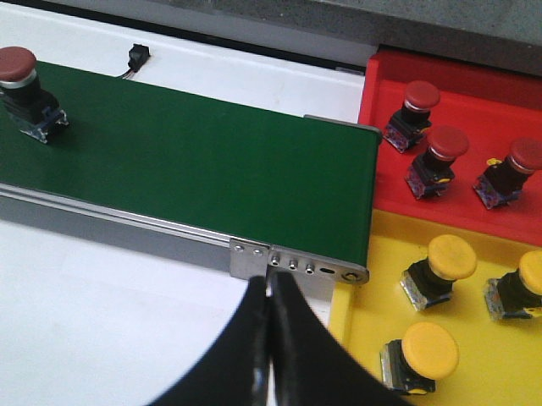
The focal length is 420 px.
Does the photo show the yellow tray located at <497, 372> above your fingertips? No.
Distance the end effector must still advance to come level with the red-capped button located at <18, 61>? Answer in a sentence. In the gripper's forward direction, the gap from the tips to the red-capped button located at <18, 61> measures 0.246 meters.
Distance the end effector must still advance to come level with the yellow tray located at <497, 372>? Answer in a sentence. In the gripper's forward direction, the gap from the tips to the yellow tray located at <497, 372> measures 0.177 meters.
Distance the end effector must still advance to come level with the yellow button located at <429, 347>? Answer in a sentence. In the gripper's forward direction, the gap from the tips to the yellow button located at <429, 347> measures 0.132 meters.
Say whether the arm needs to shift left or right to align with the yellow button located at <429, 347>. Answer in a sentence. For alignment with the yellow button located at <429, 347>, the direction of travel is right.
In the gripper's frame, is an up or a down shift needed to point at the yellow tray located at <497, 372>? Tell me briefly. Move down.
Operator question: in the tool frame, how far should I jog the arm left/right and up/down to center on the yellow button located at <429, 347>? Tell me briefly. You'd move 0.105 meters to the right and 0.126 meters down.
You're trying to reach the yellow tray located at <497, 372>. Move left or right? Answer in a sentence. Relative to the gripper, the yellow tray located at <497, 372> is on the right.
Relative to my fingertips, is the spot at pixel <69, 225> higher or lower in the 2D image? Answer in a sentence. The spot at pixel <69, 225> is higher in the 2D image.
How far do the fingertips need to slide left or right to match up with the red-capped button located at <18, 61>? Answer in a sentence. The side offset from the fingertips to the red-capped button located at <18, 61> works out to 0.201 meters to the left.
